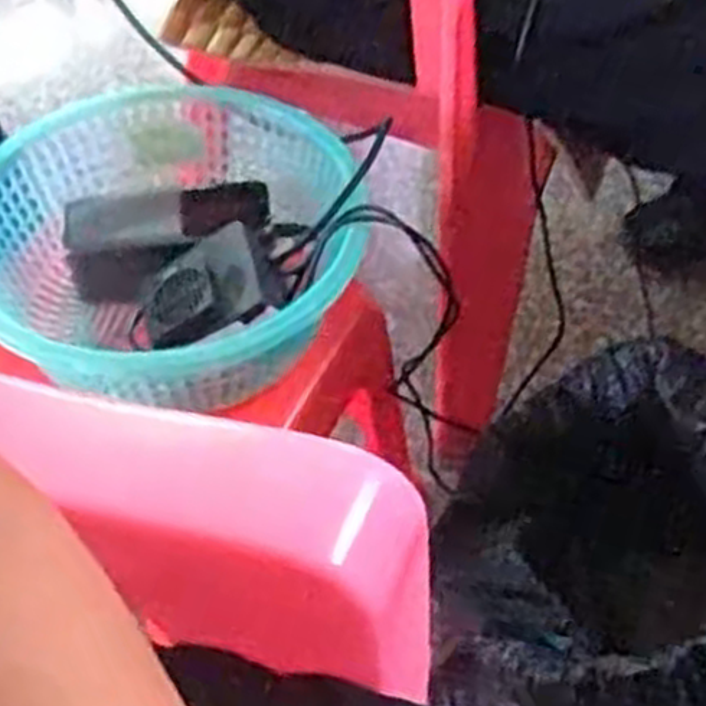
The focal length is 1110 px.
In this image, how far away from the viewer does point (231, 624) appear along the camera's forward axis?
37.8 centimetres

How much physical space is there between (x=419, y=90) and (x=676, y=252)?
46.7 centimetres

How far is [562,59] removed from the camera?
72.3cm

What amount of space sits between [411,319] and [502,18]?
386 millimetres

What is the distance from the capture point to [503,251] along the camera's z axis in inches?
33.12

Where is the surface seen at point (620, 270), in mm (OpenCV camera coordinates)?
(281, -87, 1162)

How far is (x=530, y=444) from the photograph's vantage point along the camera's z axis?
2.567ft

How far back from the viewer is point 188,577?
1.202ft

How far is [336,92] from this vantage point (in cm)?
81.8

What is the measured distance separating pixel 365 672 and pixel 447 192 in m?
0.525

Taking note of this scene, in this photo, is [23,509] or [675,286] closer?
[23,509]

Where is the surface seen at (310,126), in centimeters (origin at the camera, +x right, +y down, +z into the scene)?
(-2.7, -14.6, 71.7)

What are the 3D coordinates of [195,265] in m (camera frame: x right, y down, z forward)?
(-0.093, -0.051, 0.654)

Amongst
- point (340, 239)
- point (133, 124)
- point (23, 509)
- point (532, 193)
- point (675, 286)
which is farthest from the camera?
point (675, 286)

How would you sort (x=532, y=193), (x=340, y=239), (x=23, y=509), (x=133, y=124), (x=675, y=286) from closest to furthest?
(x=23, y=509), (x=340, y=239), (x=133, y=124), (x=532, y=193), (x=675, y=286)

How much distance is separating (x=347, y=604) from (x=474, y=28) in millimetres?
492

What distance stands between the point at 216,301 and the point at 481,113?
264mm

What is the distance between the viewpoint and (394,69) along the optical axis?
796 millimetres

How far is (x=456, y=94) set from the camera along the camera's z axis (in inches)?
30.71

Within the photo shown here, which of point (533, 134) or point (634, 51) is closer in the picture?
point (634, 51)

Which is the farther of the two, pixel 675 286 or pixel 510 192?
pixel 675 286

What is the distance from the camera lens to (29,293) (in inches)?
28.93

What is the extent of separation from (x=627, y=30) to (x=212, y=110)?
0.271 m
